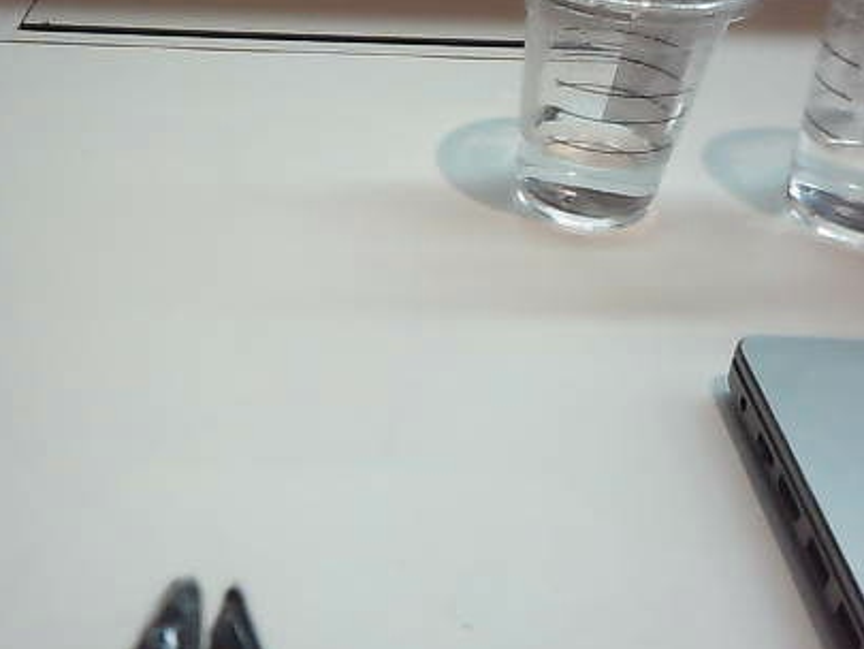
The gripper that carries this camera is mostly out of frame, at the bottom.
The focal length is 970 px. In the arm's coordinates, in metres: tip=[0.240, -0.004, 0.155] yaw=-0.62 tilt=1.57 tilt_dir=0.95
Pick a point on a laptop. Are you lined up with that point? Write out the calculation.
Laptop: at (856, 425)
Where the gripper would land if lowered vertically: below the picture
Offset right in the picture ≈ 0.177 m
Offset up in the picture ≈ 0.170 m
Picture right, in the arm's axes = (cos(yaw), sin(yaw)) = (cos(-0.62), sin(-0.62)) = (0.814, -0.581)
Picture up, in the arm's axes = (-sin(yaw), cos(yaw)) = (0.581, 0.814)
Move = offset right × picture right + offset up × picture up = 0.177 × (0.814, -0.581) + 0.170 × (0.581, 0.814) = (0.243, 0.036) m
Goal = tip + move = (0.240, -0.004) + (0.243, 0.036) = (0.483, 0.032) m
Distance to move = √(0.243² + 0.036²) = 0.246 m
Lined up (within 0.02 m)? 0.246 ≥ 0.02, so no
